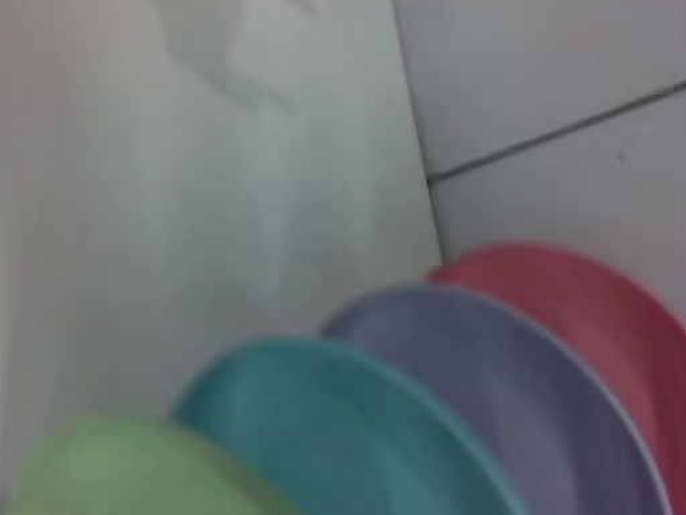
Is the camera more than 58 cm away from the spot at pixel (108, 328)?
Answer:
No
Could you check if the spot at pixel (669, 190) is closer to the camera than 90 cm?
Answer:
Yes
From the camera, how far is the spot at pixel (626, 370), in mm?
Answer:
Around 419 mm
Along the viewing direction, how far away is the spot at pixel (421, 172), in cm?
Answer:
Around 55.1 cm
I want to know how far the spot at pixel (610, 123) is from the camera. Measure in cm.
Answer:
Around 45.6 cm
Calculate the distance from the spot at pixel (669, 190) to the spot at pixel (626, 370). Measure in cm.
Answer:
Around 9.9 cm
